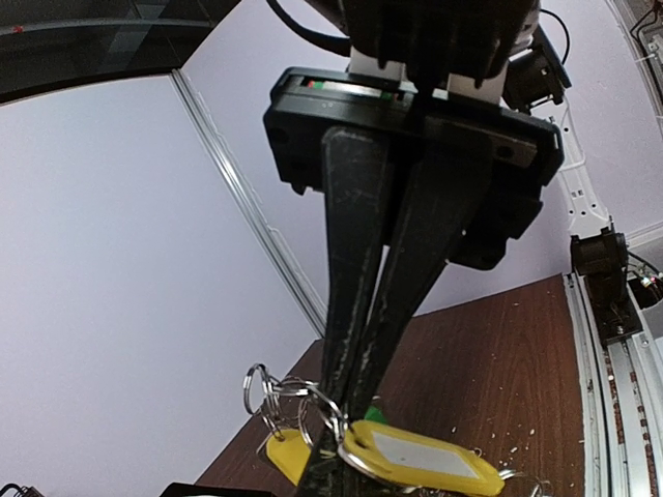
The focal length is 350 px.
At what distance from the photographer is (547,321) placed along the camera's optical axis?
0.528 metres

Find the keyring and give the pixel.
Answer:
(272, 398)

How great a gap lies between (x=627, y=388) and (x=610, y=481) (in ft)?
0.432

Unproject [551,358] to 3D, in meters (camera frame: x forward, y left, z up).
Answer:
(0.446, -0.317, -0.151)

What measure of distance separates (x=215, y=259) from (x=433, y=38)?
0.867 m

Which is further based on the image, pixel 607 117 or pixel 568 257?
pixel 568 257

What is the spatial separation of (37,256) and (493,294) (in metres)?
0.973

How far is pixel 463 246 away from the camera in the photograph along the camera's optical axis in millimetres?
132

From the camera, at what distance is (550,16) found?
0.461 metres

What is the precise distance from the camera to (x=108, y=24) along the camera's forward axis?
1.905 meters

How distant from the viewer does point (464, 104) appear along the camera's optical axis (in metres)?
0.100

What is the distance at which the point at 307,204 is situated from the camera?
2.966ft

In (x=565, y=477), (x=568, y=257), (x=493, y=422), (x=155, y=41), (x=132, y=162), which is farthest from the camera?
(x=155, y=41)

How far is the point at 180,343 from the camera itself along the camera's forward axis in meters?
0.705

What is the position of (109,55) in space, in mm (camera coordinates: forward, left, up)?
(2147, 1962, 1719)

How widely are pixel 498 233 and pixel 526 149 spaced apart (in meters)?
0.037

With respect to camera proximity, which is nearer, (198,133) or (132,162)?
(132,162)

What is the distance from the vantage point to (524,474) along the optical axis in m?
0.304
